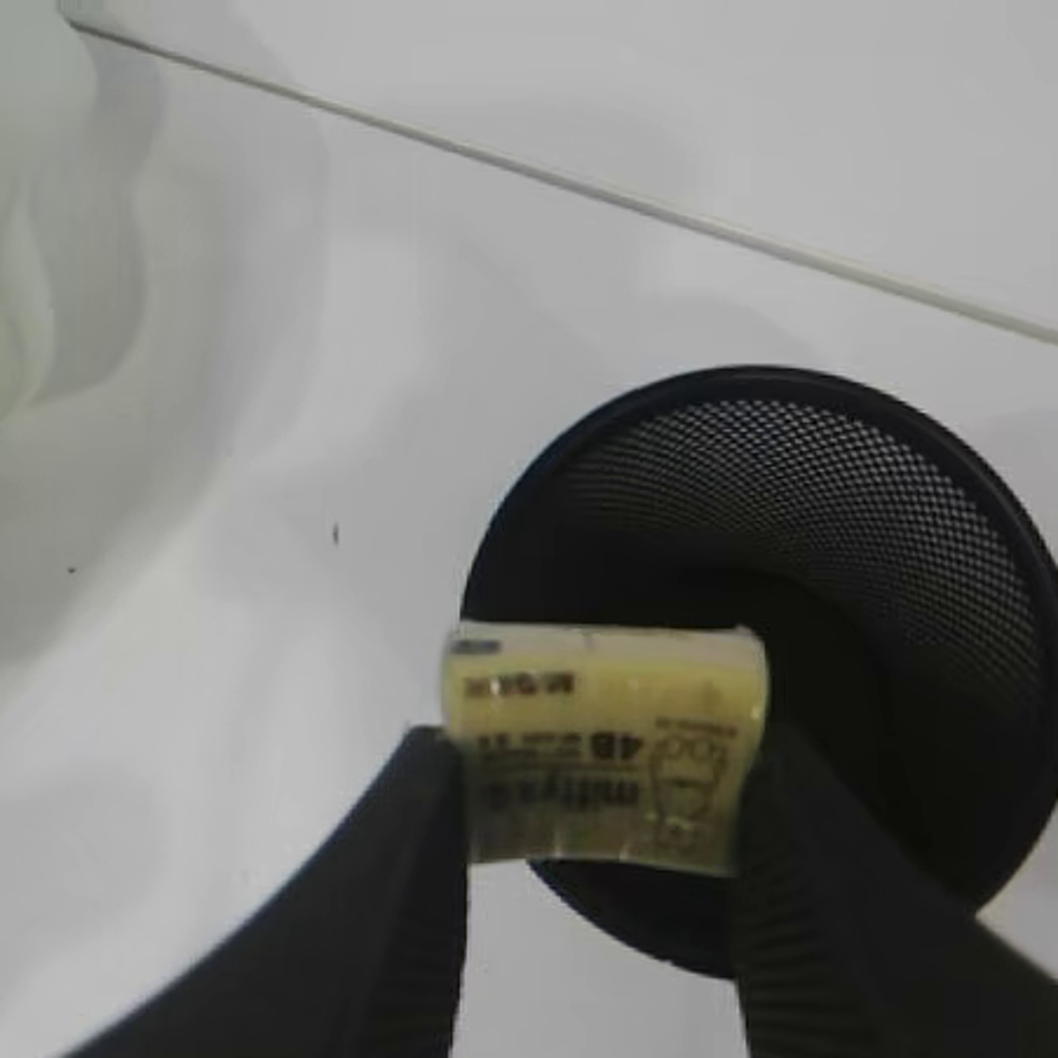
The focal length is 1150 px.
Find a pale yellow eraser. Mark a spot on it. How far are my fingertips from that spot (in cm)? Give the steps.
Where the fingertips would meet: at (594, 761), depth ≈ 12.1 cm
Pale yellow eraser: at (608, 740), depth ≈ 11.3 cm
Ahead = object depth − fingertip depth = 11.3 − 12.1 = -0.8 cm
Right of the fingertips ≈ 0.1 cm
Down from the fingertips ≈ -0.4 cm
Straight-line distance = √(ahead² + right² + down²) = √((-0.8)² + 0.1² + (-0.4)²) = 0.9 cm
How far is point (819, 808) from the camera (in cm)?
9.7
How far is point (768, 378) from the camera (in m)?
0.170
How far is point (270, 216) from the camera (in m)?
0.301
